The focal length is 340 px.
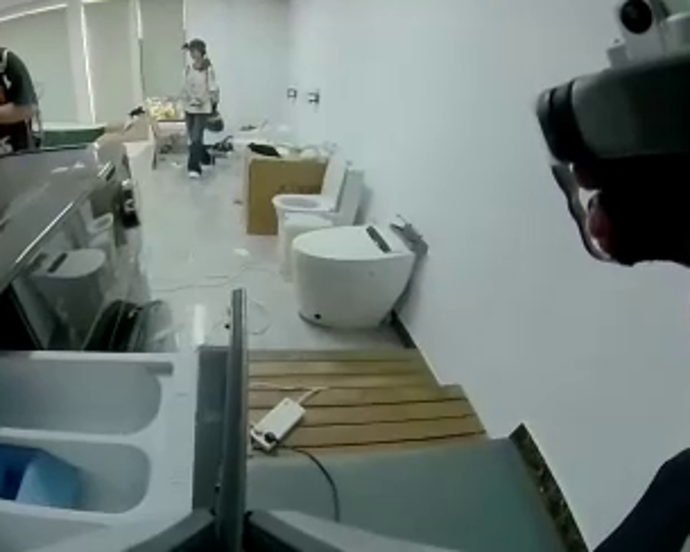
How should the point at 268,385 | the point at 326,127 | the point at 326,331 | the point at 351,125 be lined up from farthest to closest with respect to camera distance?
the point at 326,127 > the point at 351,125 > the point at 326,331 > the point at 268,385

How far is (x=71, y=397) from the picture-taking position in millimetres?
144

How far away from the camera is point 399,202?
2.254 m

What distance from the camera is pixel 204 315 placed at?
6.183 feet

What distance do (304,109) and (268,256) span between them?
93.49 inches

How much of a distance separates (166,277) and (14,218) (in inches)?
85.48

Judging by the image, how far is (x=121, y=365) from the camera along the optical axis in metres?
0.157

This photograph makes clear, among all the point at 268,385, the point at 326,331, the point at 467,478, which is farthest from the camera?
the point at 326,331

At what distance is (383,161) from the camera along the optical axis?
2449mm

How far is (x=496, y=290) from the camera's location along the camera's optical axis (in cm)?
151.8

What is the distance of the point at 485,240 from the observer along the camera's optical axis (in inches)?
62.93

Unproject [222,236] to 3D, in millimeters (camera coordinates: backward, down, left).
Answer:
(-2790, -360, 1001)

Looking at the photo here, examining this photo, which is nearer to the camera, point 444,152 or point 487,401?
point 487,401

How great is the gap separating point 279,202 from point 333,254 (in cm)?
95.4

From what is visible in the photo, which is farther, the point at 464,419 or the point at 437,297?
the point at 437,297

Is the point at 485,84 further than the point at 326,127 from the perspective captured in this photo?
No

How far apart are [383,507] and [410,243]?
1424mm

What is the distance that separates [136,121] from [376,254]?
3.914m

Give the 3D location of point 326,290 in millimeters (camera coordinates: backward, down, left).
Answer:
(-1916, 78, 96)

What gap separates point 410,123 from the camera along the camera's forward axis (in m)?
2.157

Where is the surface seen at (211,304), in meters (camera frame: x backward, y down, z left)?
(-1.993, 0.158, 0.806)

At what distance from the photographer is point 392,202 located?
2.328 m

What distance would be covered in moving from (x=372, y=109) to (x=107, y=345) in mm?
2718
